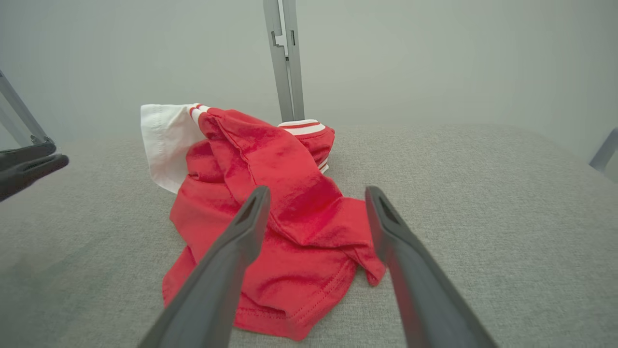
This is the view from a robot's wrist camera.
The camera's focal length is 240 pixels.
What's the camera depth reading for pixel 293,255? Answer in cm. 19.4 cm
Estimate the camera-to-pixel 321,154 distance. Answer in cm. 27.1 cm
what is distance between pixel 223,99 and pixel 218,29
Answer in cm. 19.0 cm
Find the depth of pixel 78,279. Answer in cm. 21.6 cm
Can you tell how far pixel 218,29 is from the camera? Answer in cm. 62.6 cm
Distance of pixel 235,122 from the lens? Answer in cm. 22.7 cm
